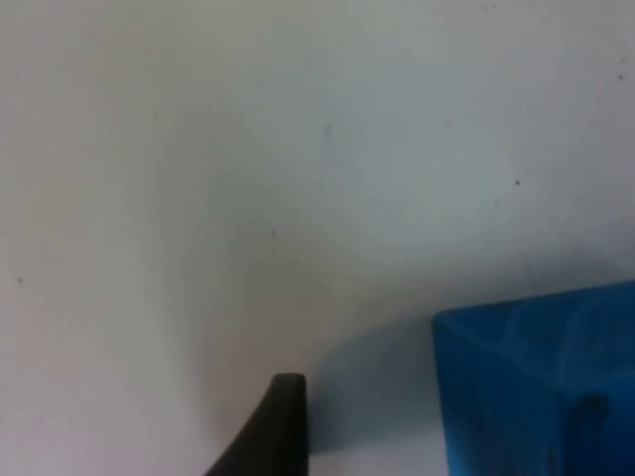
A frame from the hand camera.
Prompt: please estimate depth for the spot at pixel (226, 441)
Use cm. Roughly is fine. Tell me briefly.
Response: It's about 12 centimeters away.

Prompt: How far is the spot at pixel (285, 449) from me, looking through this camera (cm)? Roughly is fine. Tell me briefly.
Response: I'd say 9 centimeters.

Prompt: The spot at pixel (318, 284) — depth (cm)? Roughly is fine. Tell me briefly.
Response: Approximately 12 centimeters.

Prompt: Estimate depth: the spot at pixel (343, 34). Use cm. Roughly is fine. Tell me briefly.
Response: Roughly 12 centimeters from the viewpoint.

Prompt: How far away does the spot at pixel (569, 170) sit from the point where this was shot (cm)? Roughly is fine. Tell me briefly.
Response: It's 13 centimeters away.

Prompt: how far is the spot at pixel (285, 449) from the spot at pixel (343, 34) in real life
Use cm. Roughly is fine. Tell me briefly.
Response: About 8 centimeters, straight-line.

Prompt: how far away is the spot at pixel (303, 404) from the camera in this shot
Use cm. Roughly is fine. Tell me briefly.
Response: Close to 10 centimeters.

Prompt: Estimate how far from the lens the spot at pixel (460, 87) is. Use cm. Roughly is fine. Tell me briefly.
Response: Roughly 12 centimeters.

